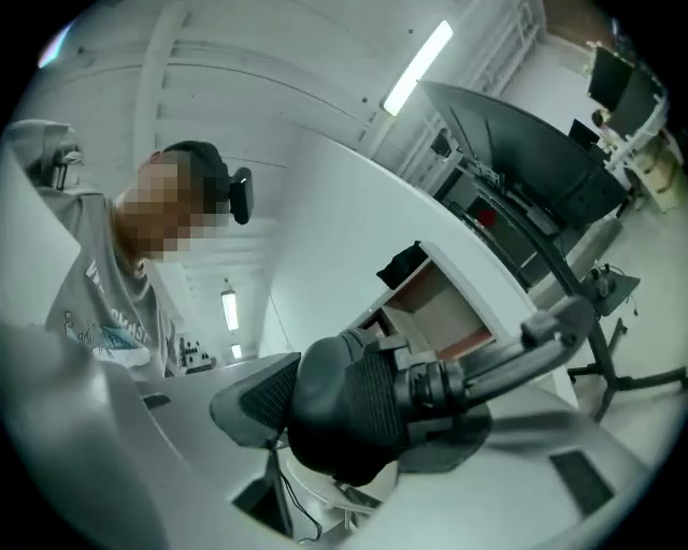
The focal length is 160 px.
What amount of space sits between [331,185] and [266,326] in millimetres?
2558

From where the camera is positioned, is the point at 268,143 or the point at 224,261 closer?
the point at 268,143

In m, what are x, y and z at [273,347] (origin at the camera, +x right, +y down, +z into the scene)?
(-1.179, 1.211, 2.458)

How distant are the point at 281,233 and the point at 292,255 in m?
0.378

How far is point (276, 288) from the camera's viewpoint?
1.906 meters

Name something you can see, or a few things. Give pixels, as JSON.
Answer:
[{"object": "case", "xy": [329, 392]}]

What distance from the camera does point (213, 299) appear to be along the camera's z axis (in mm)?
2215

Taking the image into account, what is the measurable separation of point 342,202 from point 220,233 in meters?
1.550

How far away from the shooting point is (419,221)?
0.573 meters

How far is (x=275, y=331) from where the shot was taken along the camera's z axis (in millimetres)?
2185

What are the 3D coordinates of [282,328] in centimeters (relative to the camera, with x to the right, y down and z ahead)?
(-78.8, 67.7, 193.5)

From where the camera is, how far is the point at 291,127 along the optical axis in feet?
3.779

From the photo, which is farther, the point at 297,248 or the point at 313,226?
the point at 297,248

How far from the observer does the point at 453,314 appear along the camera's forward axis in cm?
51.1

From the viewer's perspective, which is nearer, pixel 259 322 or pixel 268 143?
pixel 268 143

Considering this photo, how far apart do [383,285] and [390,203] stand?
0.365 meters

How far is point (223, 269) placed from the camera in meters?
1.934

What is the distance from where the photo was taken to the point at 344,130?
1.395 metres
